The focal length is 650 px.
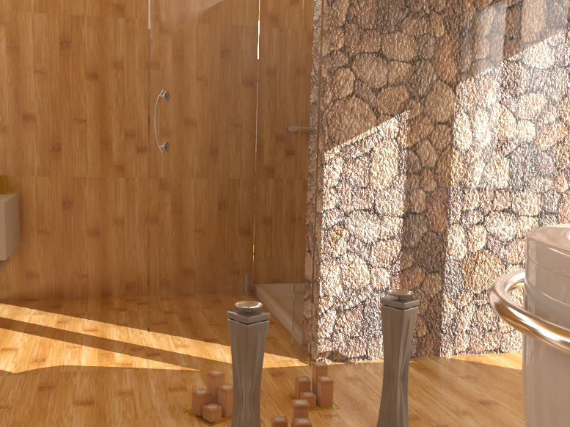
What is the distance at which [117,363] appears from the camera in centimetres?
250

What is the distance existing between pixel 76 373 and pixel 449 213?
157 cm

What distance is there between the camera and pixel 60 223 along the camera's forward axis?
11.3ft

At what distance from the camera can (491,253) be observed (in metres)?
2.70

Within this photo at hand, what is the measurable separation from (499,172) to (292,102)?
1.39 meters

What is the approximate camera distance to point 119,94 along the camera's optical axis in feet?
11.3

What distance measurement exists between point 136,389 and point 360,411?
78 cm

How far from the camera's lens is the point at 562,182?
2747 mm

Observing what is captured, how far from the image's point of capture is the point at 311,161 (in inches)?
99.0

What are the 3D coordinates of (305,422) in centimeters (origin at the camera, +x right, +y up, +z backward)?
(6, -59, -182)

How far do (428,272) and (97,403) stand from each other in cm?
136

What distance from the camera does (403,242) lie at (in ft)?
8.50

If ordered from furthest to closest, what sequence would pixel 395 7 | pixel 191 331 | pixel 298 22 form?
pixel 298 22 → pixel 191 331 → pixel 395 7

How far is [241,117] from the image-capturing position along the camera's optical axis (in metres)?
3.46

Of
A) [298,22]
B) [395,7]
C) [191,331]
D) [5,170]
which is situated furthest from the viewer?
[298,22]

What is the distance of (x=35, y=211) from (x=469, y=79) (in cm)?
225

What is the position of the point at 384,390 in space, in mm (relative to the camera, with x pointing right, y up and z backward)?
(275, -490, -1799)

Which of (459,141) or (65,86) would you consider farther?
(65,86)

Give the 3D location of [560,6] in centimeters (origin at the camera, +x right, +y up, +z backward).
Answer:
(109, 82, -265)

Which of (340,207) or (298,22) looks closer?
(340,207)

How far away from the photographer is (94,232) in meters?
3.48

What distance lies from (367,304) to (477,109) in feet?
2.90
